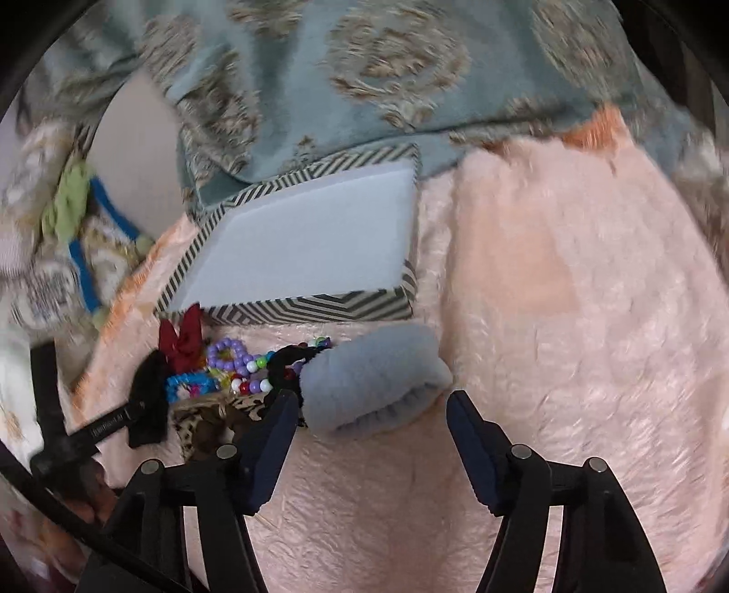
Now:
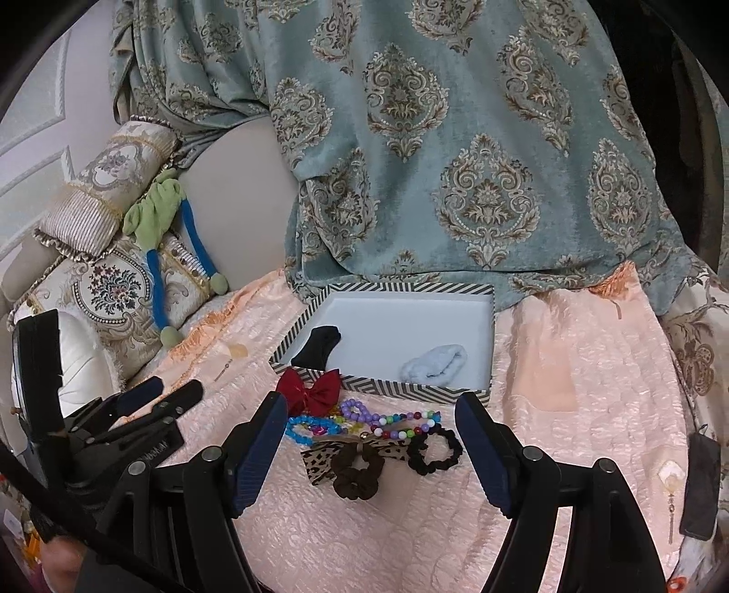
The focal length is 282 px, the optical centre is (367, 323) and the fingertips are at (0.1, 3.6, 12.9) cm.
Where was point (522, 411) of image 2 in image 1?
[475, 320]
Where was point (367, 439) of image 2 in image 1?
[231, 398]
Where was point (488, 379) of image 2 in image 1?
[412, 270]
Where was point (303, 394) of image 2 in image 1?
[171, 346]
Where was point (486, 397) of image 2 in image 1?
[409, 298]
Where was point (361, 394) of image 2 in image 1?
[241, 328]
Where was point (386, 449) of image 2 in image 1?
[256, 409]
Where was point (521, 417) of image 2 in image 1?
[473, 331]
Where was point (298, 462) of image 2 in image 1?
[176, 437]
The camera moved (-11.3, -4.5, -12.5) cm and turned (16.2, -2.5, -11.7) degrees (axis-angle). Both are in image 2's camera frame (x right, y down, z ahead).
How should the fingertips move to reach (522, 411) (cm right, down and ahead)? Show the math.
In image 1: (475, 320)
Lens distortion: too large to triangulate
Estimated depth: about 27.5 cm
Right of the camera: about 17.8 cm
Down from the camera: about 10.0 cm
Offset = (right, down, depth) - fingertips = (17.8, 10.0, 27.5) - (0.1, 3.6, 12.9) = (17.7, 6.4, 14.6) cm
Between the fingers? no
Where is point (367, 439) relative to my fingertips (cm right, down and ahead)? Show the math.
In image 1: (231, 398)
Lens distortion: too large to triangulate
Estimated depth: about 30.3 cm
Right of the camera: about 0.1 cm
Down from the camera: about 13.2 cm
Offset = (right, down, depth) - fingertips = (0.1, 13.2, 30.3) - (0.1, 3.6, 12.9) = (0.0, 9.6, 17.4) cm
Between the fingers? no
